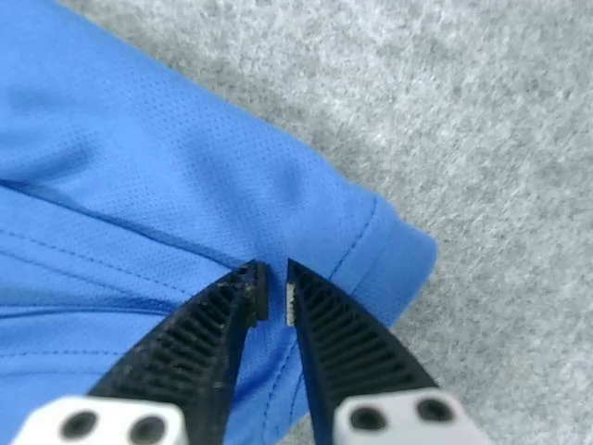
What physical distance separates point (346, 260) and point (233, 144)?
0.046 m

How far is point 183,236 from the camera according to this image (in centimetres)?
12.0

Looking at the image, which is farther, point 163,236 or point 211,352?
point 163,236

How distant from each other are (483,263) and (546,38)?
6.7cm

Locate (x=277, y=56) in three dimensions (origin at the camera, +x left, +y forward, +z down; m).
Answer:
(0.004, 0.111, -0.043)

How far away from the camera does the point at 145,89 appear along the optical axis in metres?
0.105

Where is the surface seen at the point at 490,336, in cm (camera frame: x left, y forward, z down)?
(-6.7, 14.1, 4.0)

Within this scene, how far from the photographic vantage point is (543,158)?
12.7cm

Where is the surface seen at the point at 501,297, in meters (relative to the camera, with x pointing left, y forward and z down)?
(-0.069, 0.138, 0.026)

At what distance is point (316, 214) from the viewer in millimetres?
118

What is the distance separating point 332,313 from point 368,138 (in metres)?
0.051

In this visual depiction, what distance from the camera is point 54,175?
0.113 metres

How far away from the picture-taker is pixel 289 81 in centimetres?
11.3

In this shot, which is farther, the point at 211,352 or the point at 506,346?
the point at 506,346

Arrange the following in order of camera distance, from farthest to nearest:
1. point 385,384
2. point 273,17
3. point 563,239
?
1. point 563,239
2. point 273,17
3. point 385,384

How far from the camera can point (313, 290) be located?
11.1 cm

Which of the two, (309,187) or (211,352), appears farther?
(309,187)

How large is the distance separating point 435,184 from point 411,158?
0.011 metres

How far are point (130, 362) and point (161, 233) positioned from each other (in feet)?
0.140

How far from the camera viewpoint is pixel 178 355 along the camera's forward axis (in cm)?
8.7

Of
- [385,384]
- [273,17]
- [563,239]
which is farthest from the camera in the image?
[563,239]

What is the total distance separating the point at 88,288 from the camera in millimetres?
123
